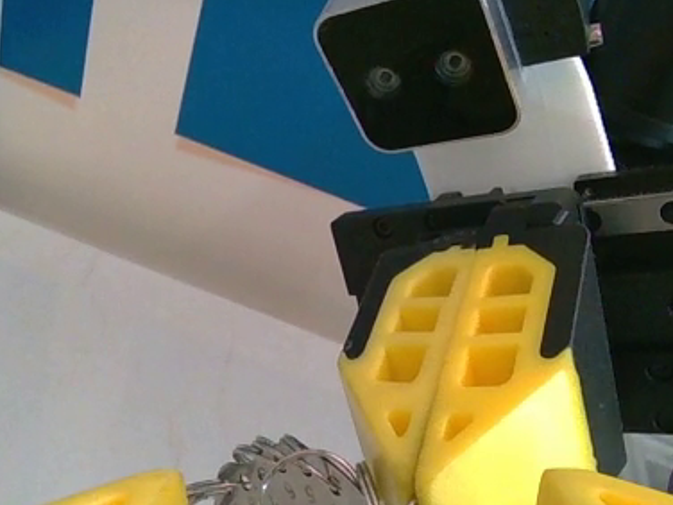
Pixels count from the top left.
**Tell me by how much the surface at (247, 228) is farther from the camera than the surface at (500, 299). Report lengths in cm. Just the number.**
63.5

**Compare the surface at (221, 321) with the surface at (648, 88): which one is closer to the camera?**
surface at (648, 88)

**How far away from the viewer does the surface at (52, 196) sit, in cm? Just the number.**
82.2

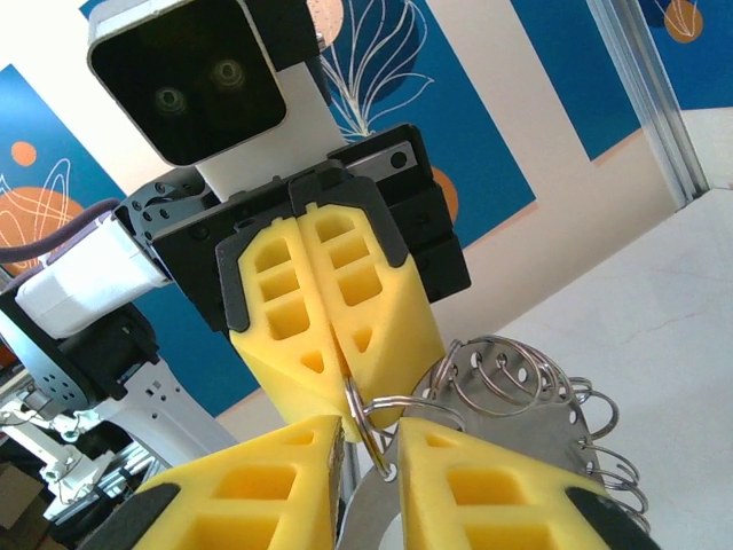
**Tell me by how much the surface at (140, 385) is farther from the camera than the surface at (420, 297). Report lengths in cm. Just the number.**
31.5

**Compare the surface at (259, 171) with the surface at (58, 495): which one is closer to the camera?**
surface at (259, 171)

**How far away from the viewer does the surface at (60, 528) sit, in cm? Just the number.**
125.4

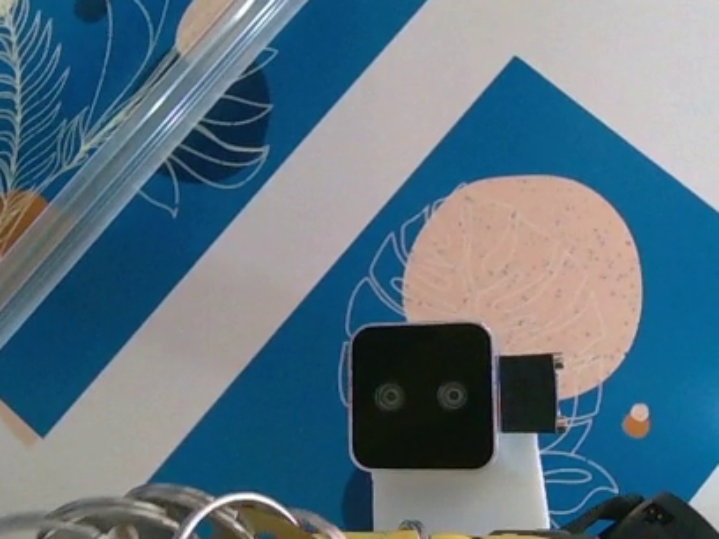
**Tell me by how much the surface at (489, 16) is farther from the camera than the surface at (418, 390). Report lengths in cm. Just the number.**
55.0

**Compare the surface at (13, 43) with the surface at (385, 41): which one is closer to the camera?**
surface at (13, 43)

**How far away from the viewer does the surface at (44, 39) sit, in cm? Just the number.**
58.2

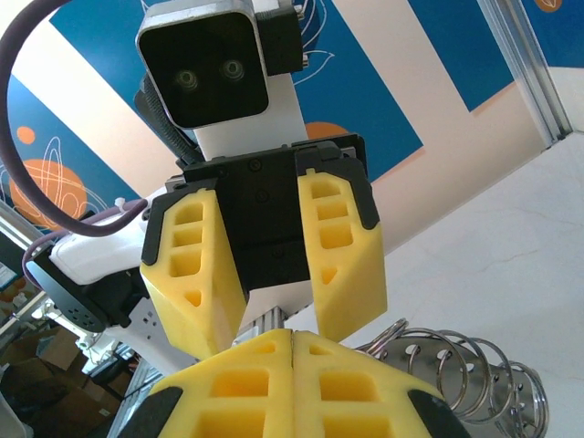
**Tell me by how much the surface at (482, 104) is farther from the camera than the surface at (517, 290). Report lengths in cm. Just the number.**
20.4

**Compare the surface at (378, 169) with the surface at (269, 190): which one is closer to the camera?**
surface at (269, 190)

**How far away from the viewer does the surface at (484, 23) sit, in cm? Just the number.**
65.4

